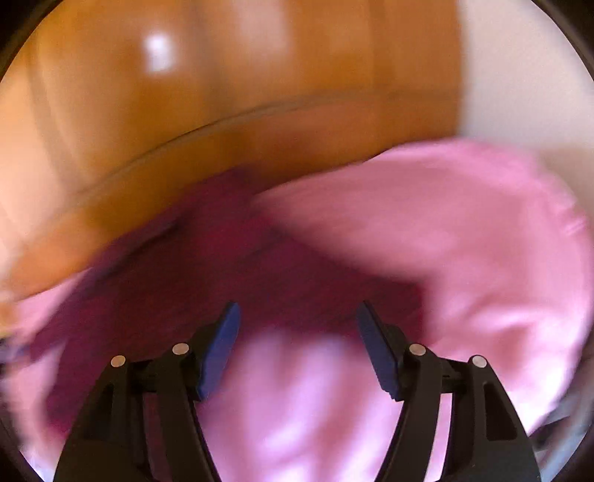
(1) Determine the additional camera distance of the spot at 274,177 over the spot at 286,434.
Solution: 0.344 metres
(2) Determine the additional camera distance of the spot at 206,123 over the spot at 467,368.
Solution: 0.304 metres
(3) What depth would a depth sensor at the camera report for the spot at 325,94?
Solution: 0.394 metres
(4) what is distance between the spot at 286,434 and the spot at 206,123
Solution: 0.480 metres
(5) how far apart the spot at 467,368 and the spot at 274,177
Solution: 0.491 metres
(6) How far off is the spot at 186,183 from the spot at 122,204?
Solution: 0.165 metres
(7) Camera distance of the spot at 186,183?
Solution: 0.435 metres
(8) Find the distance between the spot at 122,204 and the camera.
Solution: 0.403 metres
